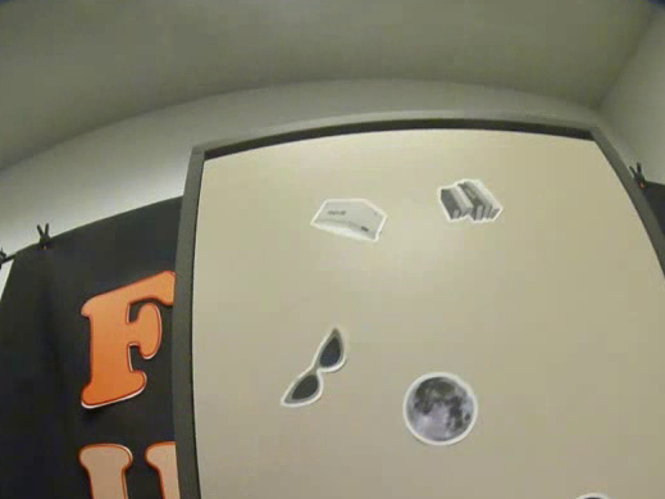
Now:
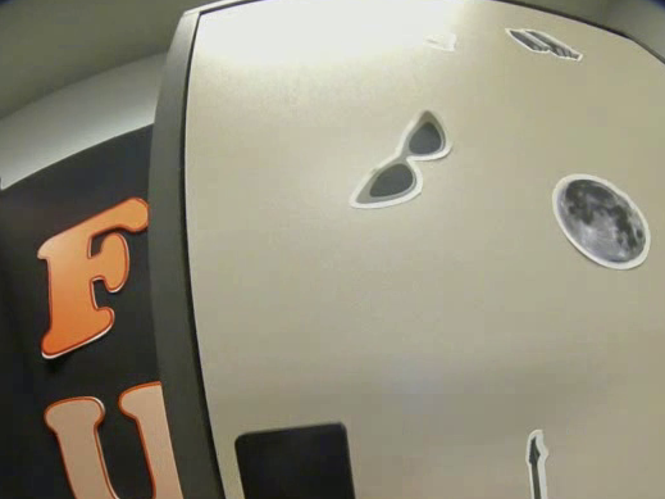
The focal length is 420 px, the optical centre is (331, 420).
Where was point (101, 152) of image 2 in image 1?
[142, 217]
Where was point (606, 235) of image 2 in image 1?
[438, 421]
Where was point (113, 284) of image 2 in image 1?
[146, 351]
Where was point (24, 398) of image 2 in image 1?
[62, 437]
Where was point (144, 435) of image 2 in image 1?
[163, 483]
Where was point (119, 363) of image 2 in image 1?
[148, 421]
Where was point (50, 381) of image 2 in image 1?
[87, 427]
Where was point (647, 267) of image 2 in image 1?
[467, 440]
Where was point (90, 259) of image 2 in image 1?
[128, 325]
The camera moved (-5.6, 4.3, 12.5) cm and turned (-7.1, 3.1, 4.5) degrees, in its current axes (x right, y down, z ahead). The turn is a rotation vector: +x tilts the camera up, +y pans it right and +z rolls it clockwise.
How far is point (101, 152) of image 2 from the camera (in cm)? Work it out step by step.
Match in image 1: (142, 217)
Lens distortion: too large to triangulate
Depth ≈ 63.9 cm
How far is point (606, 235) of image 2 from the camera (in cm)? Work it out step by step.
Match in image 1: (438, 421)
Lens distortion: too large to triangulate
Depth ≈ 12.0 cm
